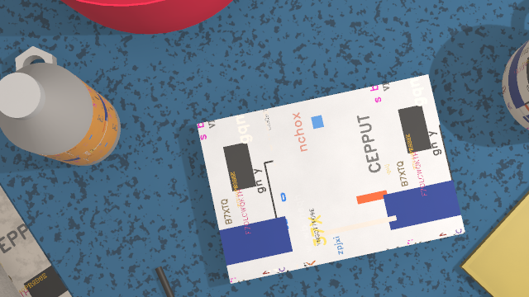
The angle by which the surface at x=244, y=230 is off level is 0 deg.
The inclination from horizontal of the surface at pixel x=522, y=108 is 88 deg.
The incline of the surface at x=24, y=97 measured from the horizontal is 0 deg.
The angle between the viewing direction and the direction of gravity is 5 deg.
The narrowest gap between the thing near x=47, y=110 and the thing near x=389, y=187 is 0.069 m.
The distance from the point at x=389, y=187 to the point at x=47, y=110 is 0.301 m.
